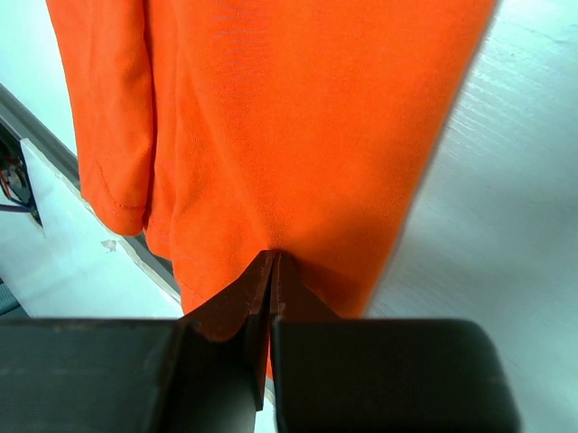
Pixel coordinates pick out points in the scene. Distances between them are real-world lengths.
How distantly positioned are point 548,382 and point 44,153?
0.348 m

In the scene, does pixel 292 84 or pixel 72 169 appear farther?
pixel 72 169

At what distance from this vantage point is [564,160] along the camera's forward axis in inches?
3.10

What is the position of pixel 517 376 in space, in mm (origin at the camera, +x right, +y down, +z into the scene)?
(70, 48, 107)

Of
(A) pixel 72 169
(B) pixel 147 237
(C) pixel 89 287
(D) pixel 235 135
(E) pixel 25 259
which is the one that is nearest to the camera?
(D) pixel 235 135

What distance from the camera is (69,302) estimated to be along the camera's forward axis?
44.4cm

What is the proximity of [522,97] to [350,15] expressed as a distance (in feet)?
0.155

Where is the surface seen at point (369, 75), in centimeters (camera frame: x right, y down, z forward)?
(2.2, -4.1, 9.8)

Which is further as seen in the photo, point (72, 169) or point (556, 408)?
point (72, 169)

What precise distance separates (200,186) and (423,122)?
0.098 metres

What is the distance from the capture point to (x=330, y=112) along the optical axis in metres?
0.109

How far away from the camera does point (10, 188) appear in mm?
373

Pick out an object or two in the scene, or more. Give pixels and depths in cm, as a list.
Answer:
- orange cloth (299,117): 11.6 cm

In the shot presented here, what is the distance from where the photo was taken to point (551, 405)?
104 millimetres

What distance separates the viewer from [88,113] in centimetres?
19.3

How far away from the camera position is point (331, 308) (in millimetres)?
141

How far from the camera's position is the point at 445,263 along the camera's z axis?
0.351 feet

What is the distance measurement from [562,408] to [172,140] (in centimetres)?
17.2
